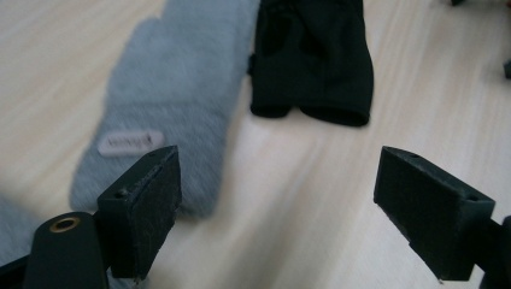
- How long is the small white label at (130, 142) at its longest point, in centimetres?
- Estimated 4.6 centimetres.
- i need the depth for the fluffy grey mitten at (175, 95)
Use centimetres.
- About 19.7 centimetres from the camera.
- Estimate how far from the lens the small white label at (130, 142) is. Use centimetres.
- About 17.9 centimetres.
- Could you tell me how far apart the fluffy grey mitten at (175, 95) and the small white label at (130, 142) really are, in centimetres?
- Just about 4.7 centimetres.
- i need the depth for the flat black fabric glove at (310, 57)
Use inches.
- About 7.8 inches from the camera.
